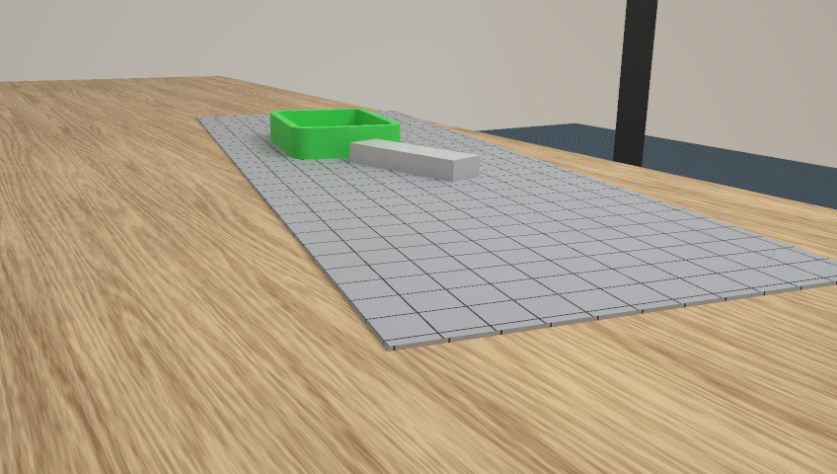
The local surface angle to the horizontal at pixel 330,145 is 90°.
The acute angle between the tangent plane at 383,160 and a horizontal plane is 90°.
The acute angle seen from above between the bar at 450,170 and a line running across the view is 42°.
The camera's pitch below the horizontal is 16°.
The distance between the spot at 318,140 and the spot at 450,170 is 13.5 centimeters.
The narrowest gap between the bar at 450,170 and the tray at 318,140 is 0.6 centimeters.
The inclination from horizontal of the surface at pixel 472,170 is 90°.
